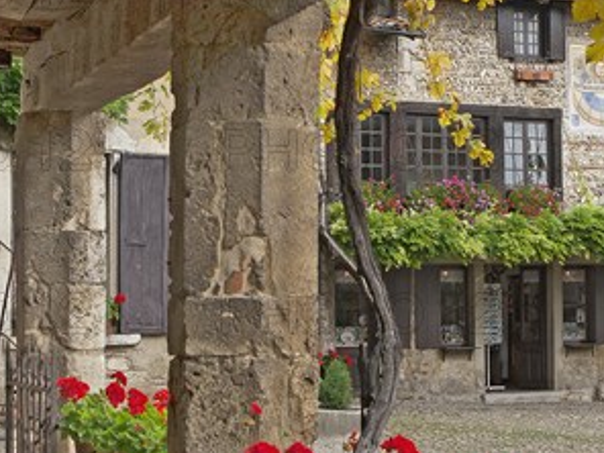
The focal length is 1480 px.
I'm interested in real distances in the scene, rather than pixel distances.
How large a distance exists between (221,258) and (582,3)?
131 cm

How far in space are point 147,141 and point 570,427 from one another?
20.8 feet

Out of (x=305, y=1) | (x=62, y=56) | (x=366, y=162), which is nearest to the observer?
(x=305, y=1)

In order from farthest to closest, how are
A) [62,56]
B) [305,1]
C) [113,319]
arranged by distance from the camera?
[113,319], [62,56], [305,1]

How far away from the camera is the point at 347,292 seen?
21.2 meters

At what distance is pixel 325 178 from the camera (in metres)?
20.1

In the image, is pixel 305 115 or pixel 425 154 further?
pixel 425 154

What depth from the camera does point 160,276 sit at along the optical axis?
14.4 m

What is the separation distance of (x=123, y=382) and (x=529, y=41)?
15.8 metres

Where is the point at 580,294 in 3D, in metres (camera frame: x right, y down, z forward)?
(4.23, 1.04, 22.25)

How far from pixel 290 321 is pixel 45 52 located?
10.4 ft

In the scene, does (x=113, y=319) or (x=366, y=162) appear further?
(x=366, y=162)

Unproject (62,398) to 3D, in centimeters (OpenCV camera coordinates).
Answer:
(-120, 86, 755)

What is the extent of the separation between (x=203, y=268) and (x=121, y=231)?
997 cm

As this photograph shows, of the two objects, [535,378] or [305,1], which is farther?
[535,378]

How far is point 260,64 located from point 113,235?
10.1m

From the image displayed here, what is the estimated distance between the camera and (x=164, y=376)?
14.4 metres

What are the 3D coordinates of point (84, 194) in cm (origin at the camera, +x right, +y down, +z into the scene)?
(-113, -17, 784)

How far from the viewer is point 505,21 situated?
2173 cm

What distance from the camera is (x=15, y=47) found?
7978 mm

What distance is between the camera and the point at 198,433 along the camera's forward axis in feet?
14.4

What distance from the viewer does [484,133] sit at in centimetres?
2168

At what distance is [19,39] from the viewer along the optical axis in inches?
300
